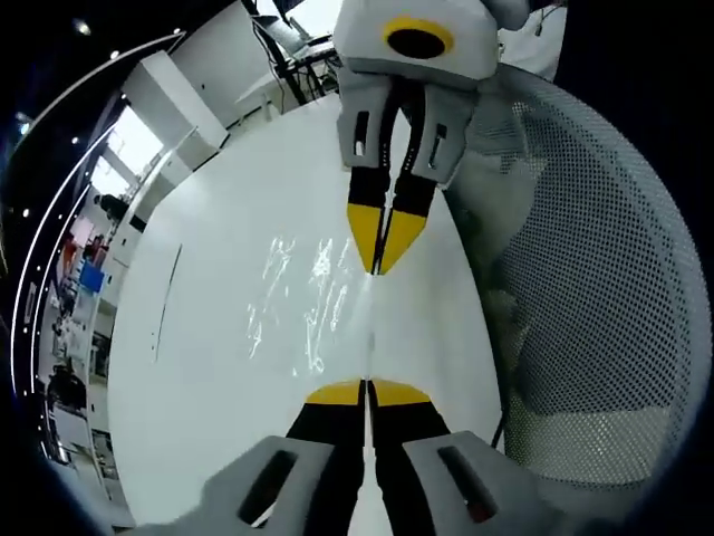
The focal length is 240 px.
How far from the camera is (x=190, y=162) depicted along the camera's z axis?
2.844m

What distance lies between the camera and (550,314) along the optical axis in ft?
0.470

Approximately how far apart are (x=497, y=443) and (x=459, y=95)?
26.3cm

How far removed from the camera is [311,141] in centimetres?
45.4

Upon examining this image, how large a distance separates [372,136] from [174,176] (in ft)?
10.844

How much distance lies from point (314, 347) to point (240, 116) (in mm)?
5039

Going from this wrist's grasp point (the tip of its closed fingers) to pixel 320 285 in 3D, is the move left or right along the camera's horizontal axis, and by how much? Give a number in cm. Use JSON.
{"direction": "left", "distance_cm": 4.7}

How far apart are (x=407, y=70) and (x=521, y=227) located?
0.162 metres

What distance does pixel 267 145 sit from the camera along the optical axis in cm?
54.0

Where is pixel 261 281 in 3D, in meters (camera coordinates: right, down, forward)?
(-0.141, 0.019, 0.308)

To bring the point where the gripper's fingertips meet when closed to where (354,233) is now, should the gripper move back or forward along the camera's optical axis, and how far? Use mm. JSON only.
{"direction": "forward", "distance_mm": 32}

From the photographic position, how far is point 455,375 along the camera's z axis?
182 millimetres

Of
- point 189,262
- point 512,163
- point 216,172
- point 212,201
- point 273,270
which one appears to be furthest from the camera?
point 216,172

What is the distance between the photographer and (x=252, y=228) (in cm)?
37.4

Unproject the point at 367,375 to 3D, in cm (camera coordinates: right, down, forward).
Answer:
(0.4, 9.9, 20.4)

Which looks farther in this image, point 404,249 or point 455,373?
point 455,373

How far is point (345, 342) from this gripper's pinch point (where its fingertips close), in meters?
0.111

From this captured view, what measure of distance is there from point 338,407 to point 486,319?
0.182 meters

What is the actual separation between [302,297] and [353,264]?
0.236 feet

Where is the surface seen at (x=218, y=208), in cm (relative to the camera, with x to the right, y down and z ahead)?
(-34.4, -14.3, 47.2)

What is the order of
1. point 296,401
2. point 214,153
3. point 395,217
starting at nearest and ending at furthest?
1. point 395,217
2. point 296,401
3. point 214,153

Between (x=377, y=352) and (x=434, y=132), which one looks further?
(x=377, y=352)

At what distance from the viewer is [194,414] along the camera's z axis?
24.4 cm

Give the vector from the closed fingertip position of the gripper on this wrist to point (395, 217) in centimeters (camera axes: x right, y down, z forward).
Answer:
(2.3, -8.3, 2.2)

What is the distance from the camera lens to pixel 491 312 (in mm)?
206

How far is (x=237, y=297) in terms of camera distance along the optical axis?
0.313m

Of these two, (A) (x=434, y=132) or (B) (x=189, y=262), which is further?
(B) (x=189, y=262)
